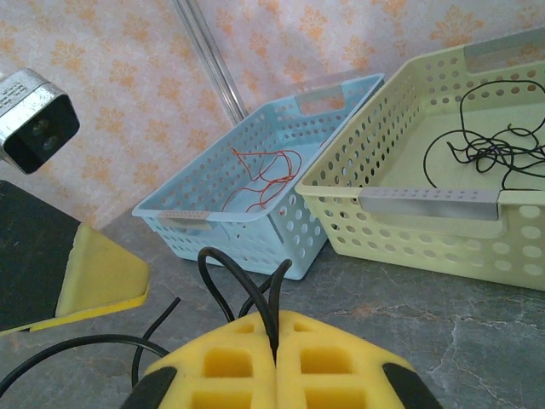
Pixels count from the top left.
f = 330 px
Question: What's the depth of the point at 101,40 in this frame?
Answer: around 61.2 cm

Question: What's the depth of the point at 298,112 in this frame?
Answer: around 51.6 cm

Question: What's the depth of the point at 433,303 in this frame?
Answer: around 22.7 cm

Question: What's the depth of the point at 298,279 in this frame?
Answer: around 29.2 cm

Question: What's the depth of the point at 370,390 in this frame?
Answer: around 5.7 cm

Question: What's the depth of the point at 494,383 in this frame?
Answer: around 17.6 cm

